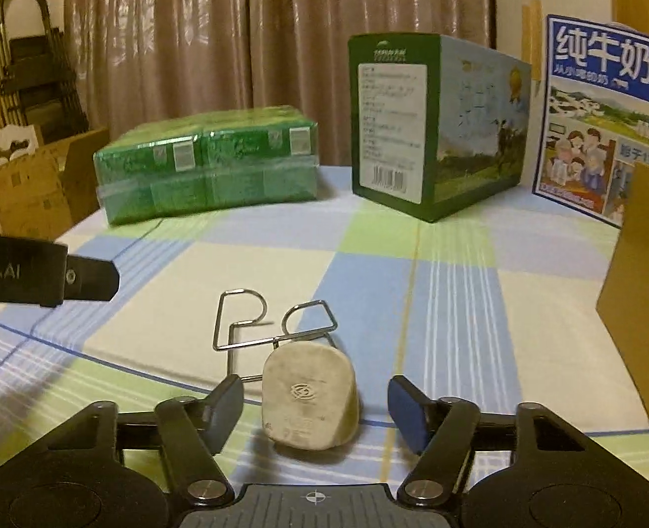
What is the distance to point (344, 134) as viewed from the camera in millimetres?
1352

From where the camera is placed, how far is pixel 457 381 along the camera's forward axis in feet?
0.65

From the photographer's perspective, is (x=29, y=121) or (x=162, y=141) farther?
(x=29, y=121)

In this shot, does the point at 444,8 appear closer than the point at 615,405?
No

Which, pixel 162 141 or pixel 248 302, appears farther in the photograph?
pixel 162 141

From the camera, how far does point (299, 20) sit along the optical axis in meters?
1.13

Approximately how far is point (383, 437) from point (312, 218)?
27.5 centimetres

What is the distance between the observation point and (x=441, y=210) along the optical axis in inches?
15.58

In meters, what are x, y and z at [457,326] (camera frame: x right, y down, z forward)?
(0.093, 0.042, 0.243)

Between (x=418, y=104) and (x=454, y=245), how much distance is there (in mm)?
148

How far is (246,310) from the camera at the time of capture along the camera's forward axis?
264 millimetres

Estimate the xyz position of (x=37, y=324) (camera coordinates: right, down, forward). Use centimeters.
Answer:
(-24.6, 4.7, 24.5)

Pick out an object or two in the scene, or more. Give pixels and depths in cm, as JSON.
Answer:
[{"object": "checked tablecloth", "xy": [455, 298], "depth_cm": 27.2}, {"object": "white rounded plug-like block", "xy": [311, 407], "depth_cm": 15.7}]

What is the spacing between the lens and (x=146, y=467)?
13.5 cm

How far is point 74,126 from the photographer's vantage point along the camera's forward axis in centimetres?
145.6

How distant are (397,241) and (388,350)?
6.08 inches

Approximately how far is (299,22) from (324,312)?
1.27 meters

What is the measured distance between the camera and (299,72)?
48.55 inches
